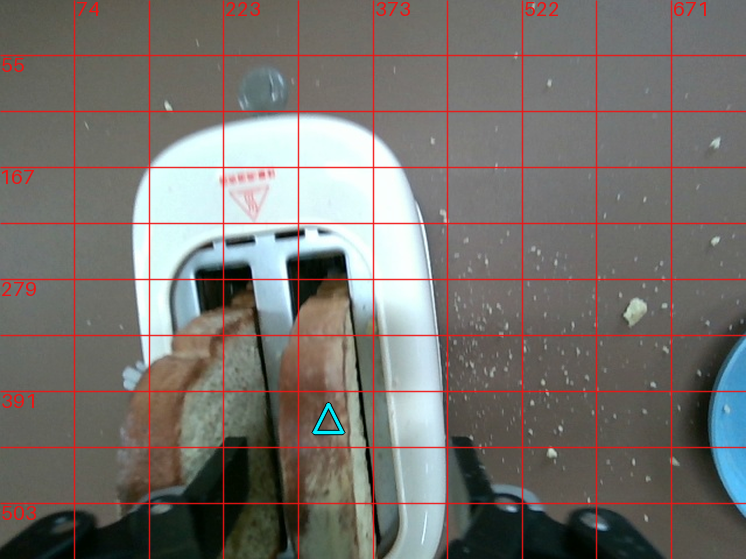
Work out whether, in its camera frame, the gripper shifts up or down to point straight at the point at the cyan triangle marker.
Move up in the image.
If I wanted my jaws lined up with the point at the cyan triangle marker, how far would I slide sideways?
Something like 0.3 cm to the left.
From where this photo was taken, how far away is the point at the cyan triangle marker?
Somewhere near 12.2 cm.
